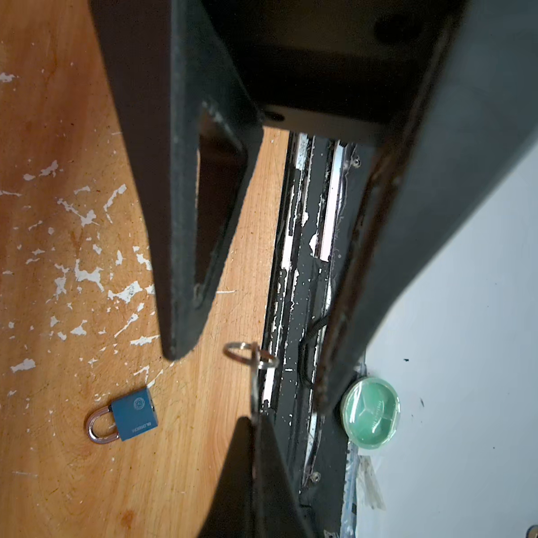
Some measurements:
Q1. Estimate the actual length of the dark blue steel-shackled padlock.
A1. 6.8 centimetres.

Q2. Exceeds 1.5 centimetres in width: the dark blue steel-shackled padlock? Yes or no?
A2. Yes.

